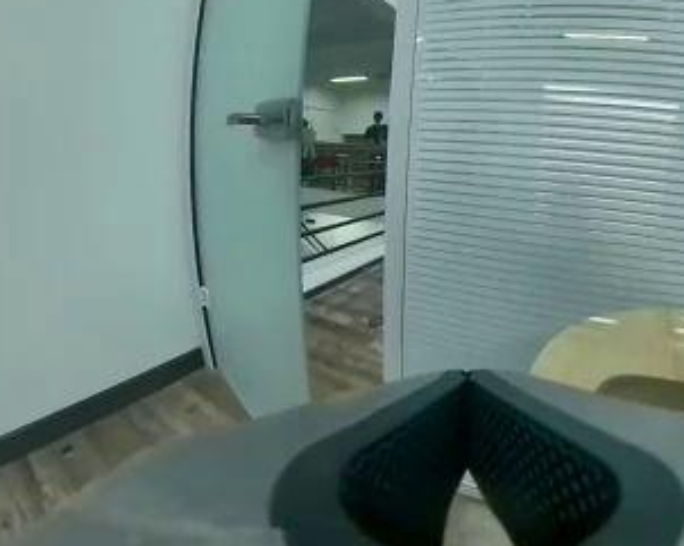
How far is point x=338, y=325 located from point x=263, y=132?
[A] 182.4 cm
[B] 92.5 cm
A
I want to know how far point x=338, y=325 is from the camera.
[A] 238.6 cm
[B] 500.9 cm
A
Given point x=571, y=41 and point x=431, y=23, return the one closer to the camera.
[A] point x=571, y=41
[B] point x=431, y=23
A
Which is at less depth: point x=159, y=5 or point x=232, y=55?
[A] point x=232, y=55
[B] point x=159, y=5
A
